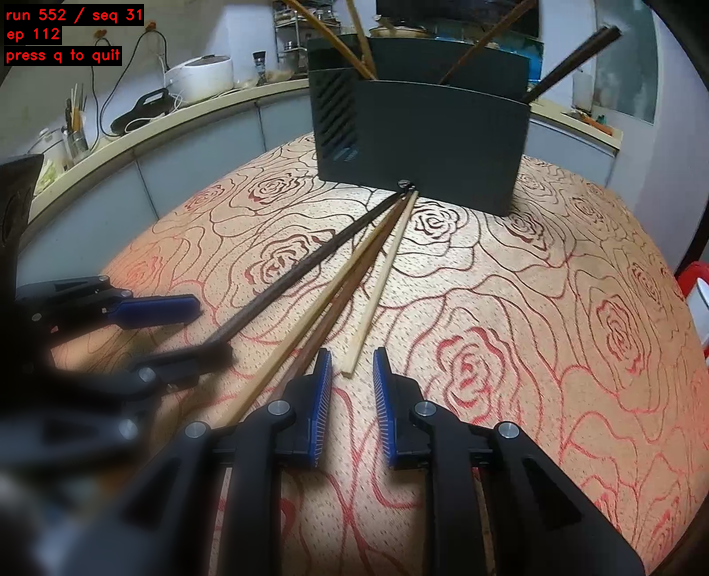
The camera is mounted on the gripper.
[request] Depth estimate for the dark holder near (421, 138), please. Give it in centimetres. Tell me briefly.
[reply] Somewhere near 20.9 cm.
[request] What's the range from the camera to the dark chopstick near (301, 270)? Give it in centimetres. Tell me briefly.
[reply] Maybe 17.8 cm.
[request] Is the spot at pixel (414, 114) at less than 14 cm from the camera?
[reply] no
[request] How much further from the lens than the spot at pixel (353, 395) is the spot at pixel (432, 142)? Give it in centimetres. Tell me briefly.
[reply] About 8.9 cm further away.
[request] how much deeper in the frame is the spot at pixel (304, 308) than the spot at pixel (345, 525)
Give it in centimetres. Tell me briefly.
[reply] About 8.0 cm further away.
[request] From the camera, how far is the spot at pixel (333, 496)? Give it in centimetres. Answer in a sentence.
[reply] It's 8.7 cm away.
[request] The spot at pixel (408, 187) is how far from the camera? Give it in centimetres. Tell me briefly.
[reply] Around 24.9 cm.
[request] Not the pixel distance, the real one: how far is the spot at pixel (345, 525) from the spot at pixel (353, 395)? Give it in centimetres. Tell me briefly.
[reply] About 6.1 cm apart.
